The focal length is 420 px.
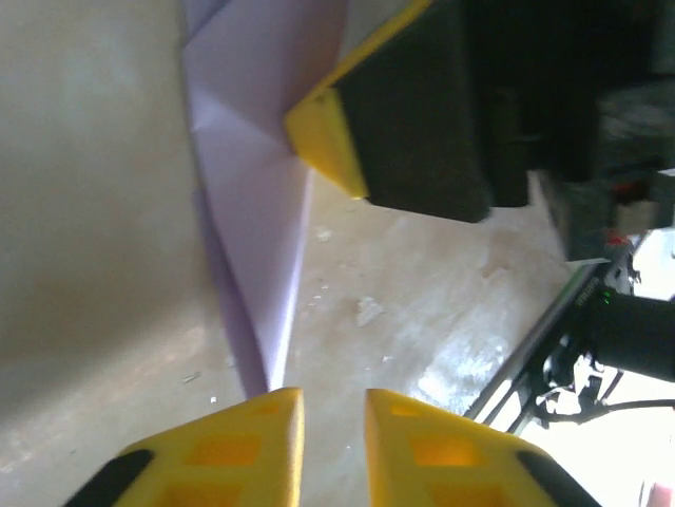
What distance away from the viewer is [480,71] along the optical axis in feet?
0.33

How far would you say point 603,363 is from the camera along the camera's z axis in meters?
0.33

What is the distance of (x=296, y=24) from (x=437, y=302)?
0.465ft

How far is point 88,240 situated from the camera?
4.28 inches

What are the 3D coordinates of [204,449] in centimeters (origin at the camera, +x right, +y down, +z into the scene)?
(-2.2, 3.3, 7.1)

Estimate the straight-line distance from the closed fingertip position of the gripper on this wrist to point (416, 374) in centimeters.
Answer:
12.4

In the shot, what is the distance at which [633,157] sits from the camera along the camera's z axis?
0.08 metres

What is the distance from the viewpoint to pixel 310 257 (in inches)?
6.18

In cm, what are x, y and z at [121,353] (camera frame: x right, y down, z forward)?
(-5.9, 2.7, 11.7)

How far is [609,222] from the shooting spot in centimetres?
9.5

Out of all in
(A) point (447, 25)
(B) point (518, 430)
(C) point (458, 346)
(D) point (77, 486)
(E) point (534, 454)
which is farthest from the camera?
(B) point (518, 430)

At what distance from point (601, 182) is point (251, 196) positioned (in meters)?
0.10

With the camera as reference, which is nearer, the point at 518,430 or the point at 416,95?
the point at 416,95

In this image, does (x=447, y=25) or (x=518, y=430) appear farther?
(x=518, y=430)

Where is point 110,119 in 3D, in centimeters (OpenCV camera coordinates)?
(-5.8, -3.6, 10.9)

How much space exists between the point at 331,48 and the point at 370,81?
0.06 meters

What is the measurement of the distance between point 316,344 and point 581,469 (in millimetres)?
379

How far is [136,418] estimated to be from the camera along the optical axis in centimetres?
12.2

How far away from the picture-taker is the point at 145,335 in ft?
0.40

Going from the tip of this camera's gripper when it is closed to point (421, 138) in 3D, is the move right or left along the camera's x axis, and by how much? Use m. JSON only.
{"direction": "right", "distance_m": 0.023}

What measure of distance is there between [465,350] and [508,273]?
60 millimetres

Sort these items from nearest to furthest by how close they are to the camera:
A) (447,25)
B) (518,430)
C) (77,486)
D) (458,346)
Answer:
(447,25) → (77,486) → (458,346) → (518,430)

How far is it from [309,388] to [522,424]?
21.0 centimetres

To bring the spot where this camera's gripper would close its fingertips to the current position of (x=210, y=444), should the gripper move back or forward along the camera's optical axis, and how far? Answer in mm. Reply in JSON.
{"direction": "back", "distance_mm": 22}

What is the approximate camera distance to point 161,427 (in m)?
0.13

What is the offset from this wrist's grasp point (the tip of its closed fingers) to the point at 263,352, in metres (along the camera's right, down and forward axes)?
(-0.025, 0.000, 0.054)

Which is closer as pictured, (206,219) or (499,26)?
(499,26)
